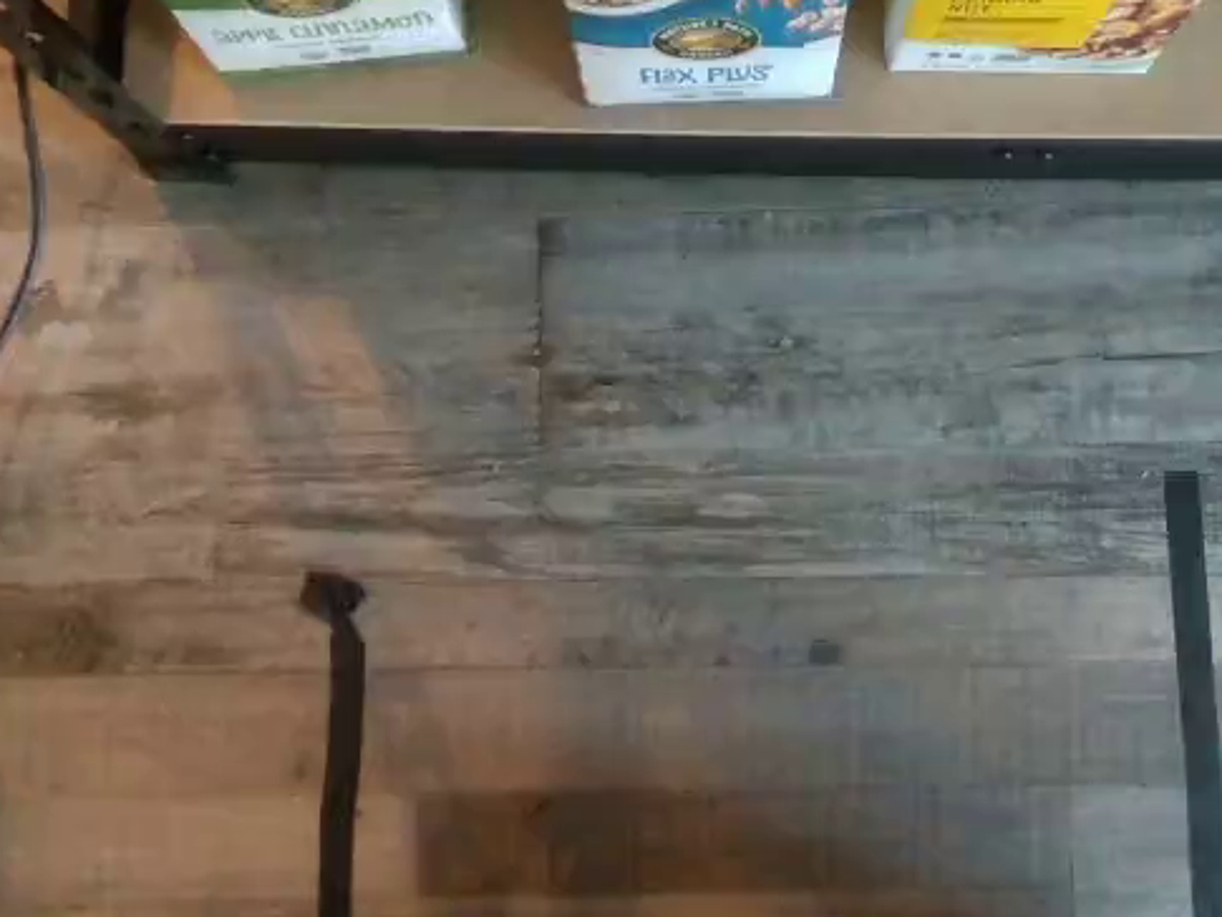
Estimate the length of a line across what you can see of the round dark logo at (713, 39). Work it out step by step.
Real span ≈ 4.8 cm
Edge pixels: (653, 39), (759, 39)
Span in pixels = 759 - 653 = 106 px
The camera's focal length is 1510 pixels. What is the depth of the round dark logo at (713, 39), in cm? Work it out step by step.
Depth = focal length · real span / span in pixels = 1510 · 4.8 / 106 = 68.4 cm
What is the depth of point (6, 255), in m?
0.850
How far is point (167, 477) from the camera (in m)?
0.839
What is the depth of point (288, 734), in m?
0.827
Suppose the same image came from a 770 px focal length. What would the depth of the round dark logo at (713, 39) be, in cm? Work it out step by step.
Depth = focal length · real span / span in pixels = 770 · 4.8 / 106 = 34.9 cm
